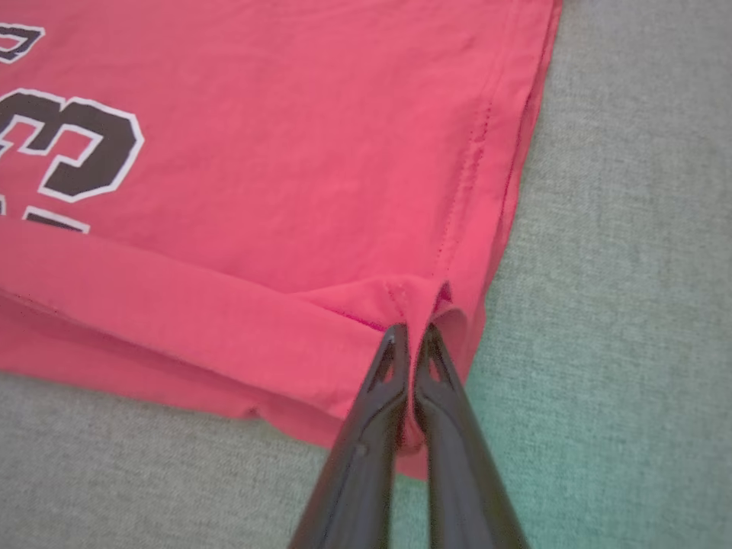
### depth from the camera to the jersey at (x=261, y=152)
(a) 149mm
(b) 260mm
(a)

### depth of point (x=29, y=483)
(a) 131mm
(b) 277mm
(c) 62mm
(a)

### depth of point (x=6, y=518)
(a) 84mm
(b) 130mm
(b)

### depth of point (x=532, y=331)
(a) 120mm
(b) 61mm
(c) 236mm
(a)

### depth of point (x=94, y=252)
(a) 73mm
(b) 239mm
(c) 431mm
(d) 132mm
(d)

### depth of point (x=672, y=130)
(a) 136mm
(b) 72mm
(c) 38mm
(a)

